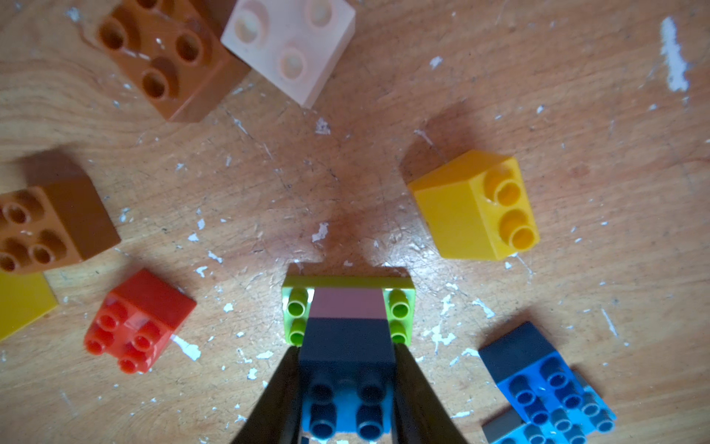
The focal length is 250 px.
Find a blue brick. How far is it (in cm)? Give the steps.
Location: (346, 359)
Endpoints: (301, 378), (393, 379)
Span in pixels = √((393 − 301)² + (379 − 378)²) = 92 px
Physical span ≈ 2.9 cm
Depth = focal length × physical span / span in pixels = 250 × 2.9 / 92 = 7.9 cm
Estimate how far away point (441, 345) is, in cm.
13.8
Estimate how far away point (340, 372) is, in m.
0.08
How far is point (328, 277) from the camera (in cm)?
12.5
